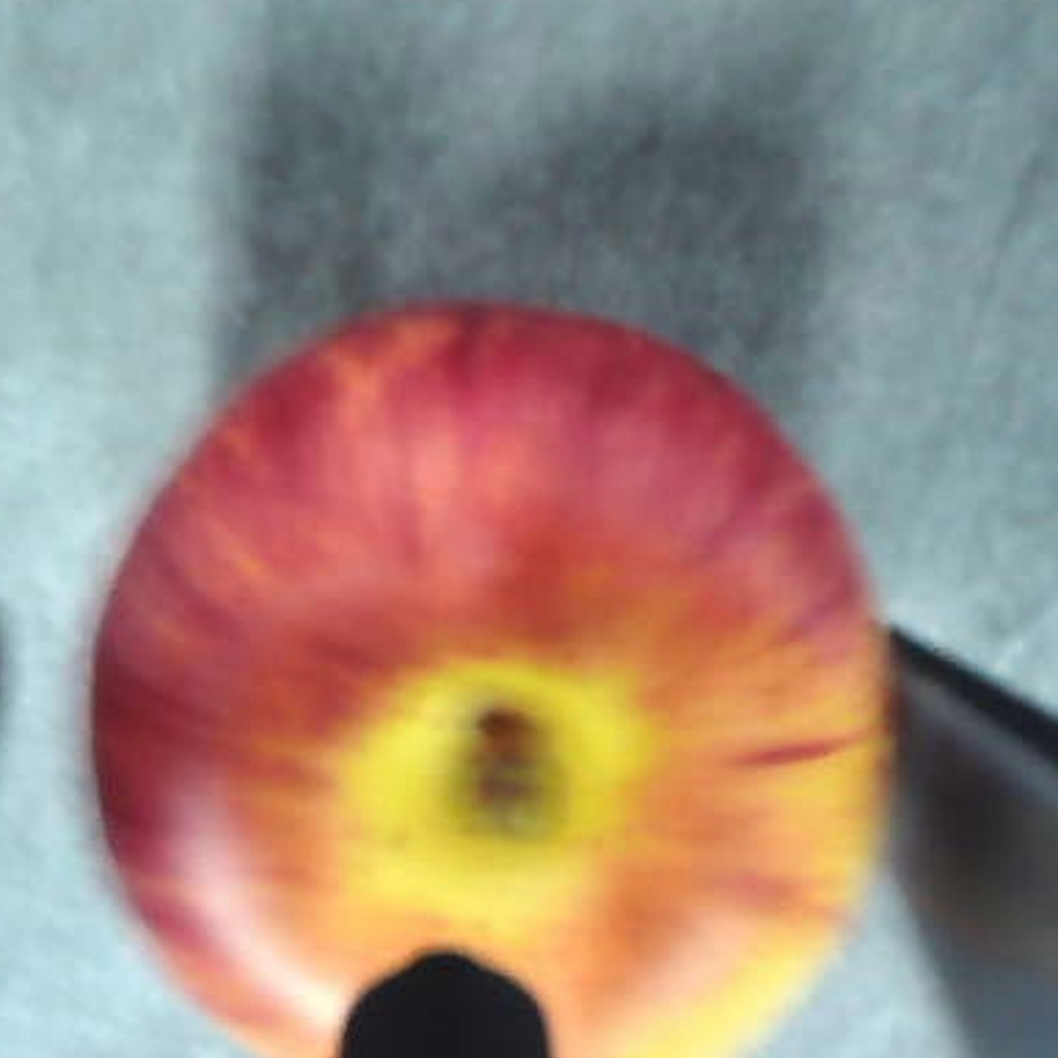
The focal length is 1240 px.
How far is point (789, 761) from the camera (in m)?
0.10
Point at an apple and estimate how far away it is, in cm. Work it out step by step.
Location: (494, 659)
Endpoints: (95, 681), (885, 681)
Size in pixels = 885 - 95 = 790 px
Actual size ≈ 6.4 cm
Depth = focal length · actual size / size in pixels = 1240 · 6.4 / 790 = 10.0 cm
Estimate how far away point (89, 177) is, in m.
0.16
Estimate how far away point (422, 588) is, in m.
0.09
